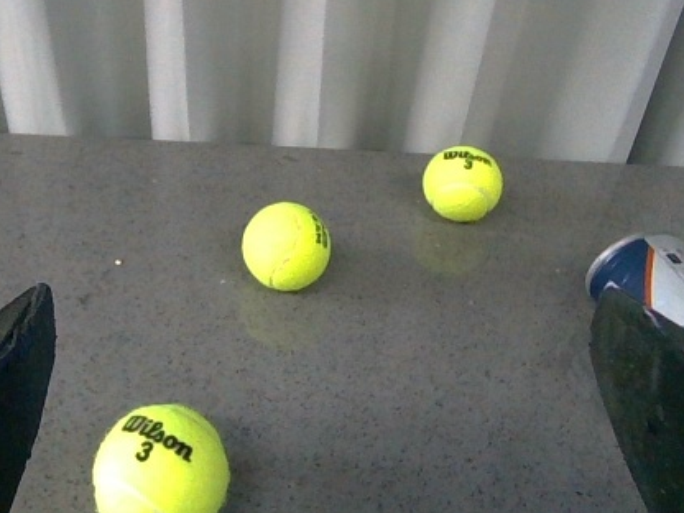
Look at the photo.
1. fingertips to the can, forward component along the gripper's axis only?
Around 252 millimetres
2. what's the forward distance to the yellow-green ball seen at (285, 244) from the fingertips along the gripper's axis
Around 314 millimetres
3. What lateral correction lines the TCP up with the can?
246 millimetres to the right
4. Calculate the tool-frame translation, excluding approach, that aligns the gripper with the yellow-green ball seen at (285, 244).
12 millimetres to the right; 214 millimetres down
